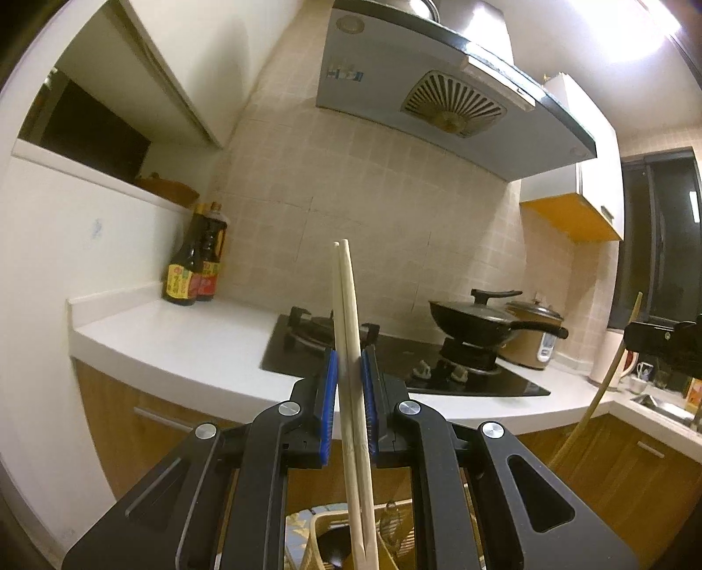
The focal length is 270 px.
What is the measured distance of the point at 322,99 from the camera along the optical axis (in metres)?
0.778

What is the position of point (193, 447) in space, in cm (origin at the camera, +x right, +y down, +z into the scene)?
(-4.4, 4.3, 5.6)

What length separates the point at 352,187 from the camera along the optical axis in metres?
0.894

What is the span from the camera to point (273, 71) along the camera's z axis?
77.6 cm

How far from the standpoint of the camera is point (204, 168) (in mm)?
768

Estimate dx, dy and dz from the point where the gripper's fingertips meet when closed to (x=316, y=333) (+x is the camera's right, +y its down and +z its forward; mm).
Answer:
(-82, 65, 491)

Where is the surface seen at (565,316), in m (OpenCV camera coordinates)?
(1.184, 0.141, 1.142)

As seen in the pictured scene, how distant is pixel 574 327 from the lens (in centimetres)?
106.5

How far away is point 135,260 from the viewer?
455 millimetres

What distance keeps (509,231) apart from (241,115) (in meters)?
1.198

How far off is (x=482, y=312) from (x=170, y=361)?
70.2 centimetres

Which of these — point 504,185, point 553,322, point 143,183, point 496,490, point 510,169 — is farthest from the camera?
point 504,185

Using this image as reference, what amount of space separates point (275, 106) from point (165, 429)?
3.377 ft

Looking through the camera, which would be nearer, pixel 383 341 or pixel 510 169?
pixel 383 341

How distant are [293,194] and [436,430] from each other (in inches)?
35.52

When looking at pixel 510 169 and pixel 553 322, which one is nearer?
pixel 553 322

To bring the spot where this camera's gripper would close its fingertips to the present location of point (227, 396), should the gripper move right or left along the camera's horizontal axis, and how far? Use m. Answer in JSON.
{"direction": "left", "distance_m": 0.164}

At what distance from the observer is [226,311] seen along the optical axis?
2.258 ft

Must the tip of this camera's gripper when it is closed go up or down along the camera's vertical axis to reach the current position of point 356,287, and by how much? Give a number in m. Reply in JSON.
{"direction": "up", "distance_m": 0.047}

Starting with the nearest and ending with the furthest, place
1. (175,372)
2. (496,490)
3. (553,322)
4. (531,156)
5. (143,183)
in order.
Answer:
(496,490)
(175,372)
(143,183)
(531,156)
(553,322)

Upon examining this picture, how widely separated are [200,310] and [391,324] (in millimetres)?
650

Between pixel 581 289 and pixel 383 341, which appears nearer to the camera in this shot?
pixel 383 341

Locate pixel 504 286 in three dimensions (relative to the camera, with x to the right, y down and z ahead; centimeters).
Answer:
(67.8, -2.1, 105.6)

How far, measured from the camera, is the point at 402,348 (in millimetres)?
752

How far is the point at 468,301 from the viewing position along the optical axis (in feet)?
3.371

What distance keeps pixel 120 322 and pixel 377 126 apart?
1.007m

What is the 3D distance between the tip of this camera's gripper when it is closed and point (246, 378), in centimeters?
29.1
